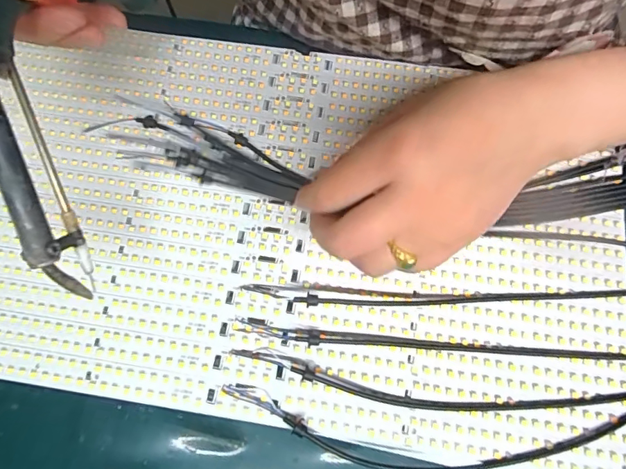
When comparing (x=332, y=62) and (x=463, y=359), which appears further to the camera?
(x=332, y=62)

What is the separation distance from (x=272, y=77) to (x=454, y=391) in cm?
22.3

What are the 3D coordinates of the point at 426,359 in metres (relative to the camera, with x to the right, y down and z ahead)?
(0.063, 0.069, 0.265)

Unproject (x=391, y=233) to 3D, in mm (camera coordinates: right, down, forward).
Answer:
(37, -1, 219)

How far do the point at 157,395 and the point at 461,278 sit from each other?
0.609ft

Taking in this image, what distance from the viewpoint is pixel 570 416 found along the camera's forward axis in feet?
0.850

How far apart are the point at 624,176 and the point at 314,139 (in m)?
0.193

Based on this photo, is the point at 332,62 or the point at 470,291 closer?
the point at 470,291

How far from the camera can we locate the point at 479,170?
210 mm

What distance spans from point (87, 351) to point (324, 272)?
0.143m

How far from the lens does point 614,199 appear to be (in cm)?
28.3

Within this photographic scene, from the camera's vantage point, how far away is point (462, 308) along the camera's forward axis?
27.1cm

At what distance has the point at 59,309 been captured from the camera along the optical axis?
0.267 metres

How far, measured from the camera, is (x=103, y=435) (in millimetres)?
272

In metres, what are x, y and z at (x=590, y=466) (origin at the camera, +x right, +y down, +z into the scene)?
(0.145, 0.120, 0.256)

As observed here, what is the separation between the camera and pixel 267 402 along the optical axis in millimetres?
259

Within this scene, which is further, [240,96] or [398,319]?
[240,96]

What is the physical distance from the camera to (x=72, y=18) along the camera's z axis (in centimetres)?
21.5

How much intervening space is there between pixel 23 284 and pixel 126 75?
149mm

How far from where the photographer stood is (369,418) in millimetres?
259

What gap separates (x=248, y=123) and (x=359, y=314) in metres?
0.139
